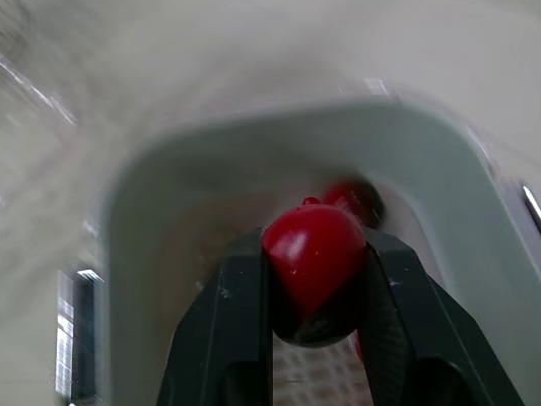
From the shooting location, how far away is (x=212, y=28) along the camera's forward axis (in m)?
0.276

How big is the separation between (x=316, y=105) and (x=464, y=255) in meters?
0.092

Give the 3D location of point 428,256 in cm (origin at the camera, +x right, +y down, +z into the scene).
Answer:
(7.3, 2.5, 18.2)

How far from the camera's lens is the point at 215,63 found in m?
0.261

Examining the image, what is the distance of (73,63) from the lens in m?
0.254

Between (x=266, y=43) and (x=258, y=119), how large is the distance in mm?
139

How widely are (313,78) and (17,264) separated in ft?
0.652

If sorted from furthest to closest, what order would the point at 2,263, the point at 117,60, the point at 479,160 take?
the point at 117,60
the point at 2,263
the point at 479,160

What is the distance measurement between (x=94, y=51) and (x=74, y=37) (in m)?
0.019

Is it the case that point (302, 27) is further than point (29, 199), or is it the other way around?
point (302, 27)

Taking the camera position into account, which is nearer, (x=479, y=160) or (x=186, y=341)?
(x=186, y=341)

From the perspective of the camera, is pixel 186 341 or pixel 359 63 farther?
pixel 359 63

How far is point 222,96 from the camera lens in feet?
0.815

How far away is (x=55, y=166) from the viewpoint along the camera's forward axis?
22.4 cm

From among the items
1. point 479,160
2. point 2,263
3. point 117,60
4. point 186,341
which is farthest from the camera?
point 117,60

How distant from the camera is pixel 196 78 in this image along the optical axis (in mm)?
255

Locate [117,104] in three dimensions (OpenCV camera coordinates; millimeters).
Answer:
(-93, -60, 242)

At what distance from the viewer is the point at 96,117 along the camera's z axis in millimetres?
237

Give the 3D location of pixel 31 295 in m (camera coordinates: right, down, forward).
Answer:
(-0.116, 0.045, 0.191)

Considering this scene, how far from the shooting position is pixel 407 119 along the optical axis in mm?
164

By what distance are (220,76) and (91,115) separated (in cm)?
8.2

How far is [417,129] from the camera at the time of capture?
16.6 centimetres
